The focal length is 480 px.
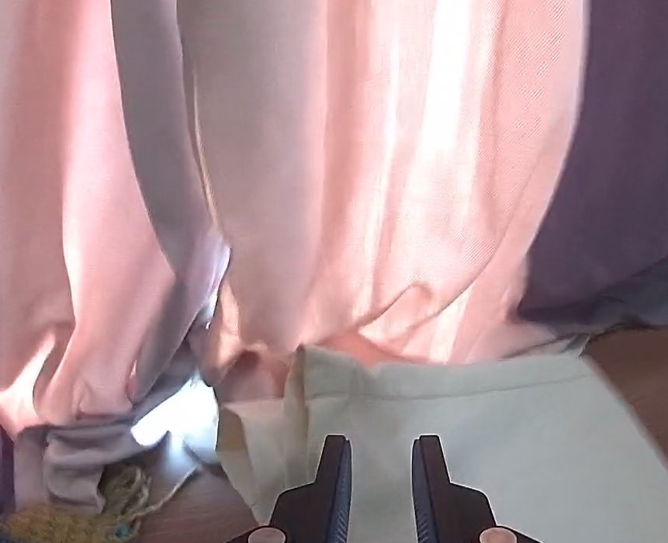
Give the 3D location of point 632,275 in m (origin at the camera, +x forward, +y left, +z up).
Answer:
(0.456, -0.329, 0.003)

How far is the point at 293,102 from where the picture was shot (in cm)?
22.5

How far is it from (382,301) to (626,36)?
310 mm

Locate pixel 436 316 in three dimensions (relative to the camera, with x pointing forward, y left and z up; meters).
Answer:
(0.368, -0.080, -0.035)

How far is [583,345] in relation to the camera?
0.534 m

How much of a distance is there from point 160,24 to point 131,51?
17mm

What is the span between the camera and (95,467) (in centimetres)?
41.2

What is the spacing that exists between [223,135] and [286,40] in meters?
0.053

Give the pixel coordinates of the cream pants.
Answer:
(487, 461)

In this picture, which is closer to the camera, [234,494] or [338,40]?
[338,40]

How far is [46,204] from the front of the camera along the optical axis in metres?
0.261

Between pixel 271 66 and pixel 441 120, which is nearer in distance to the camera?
pixel 271 66

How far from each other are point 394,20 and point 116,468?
1.592 ft

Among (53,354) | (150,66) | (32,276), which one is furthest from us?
(53,354)

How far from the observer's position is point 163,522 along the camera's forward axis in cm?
41.4

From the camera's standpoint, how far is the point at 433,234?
13.11 inches

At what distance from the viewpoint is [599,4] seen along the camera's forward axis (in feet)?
0.993

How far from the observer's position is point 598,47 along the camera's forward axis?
32.9 cm
